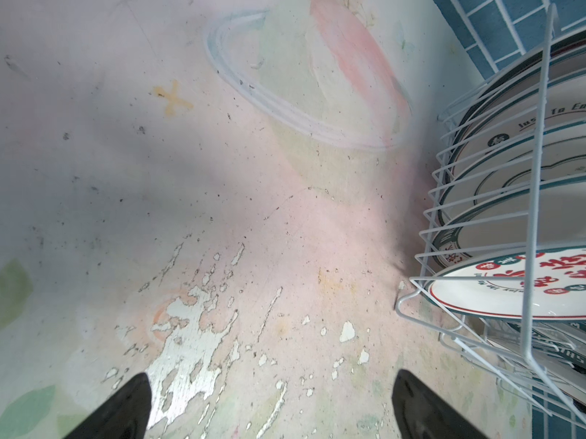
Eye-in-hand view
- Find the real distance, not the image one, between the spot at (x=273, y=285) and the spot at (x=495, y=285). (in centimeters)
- Around 21 cm.
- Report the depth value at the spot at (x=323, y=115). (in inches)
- Estimated at 10 in.
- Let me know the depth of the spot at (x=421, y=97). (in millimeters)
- Maybe 367 mm.
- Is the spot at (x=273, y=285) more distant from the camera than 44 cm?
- Nope.
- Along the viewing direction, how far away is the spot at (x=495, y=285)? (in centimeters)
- The depth is 25 cm.
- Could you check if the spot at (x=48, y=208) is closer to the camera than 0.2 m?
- Yep.
